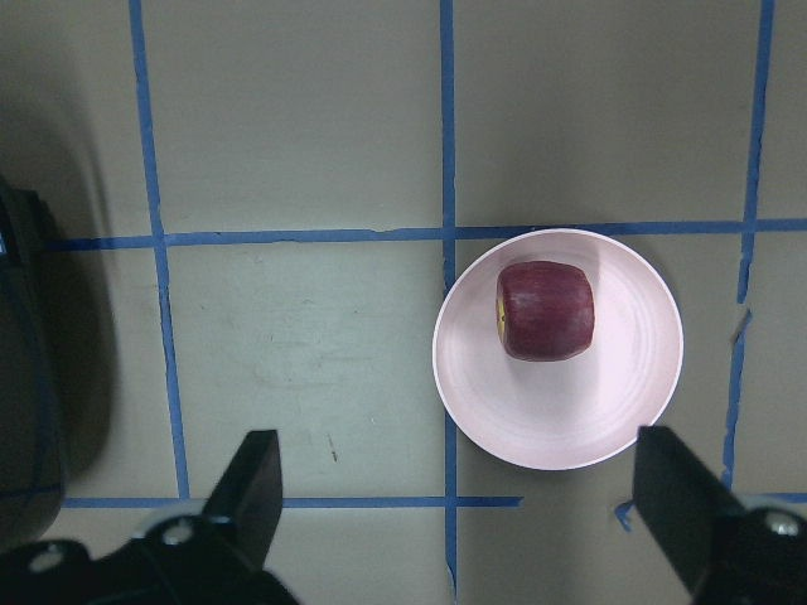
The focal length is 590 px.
Operator: Need depth of the dark red apple from the camera.
Robot: roughly 409 mm
Operator: How far off is the wide pale pink plate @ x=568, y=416 from whoever took this picture?
Robot: roughly 503 mm
Operator: Quick one: is the wide pale pink plate leftward of the tool tip?
Robot: no
Operator: Which way should I jog the tool to line it up with the dark red apple, left or right?
Robot: right
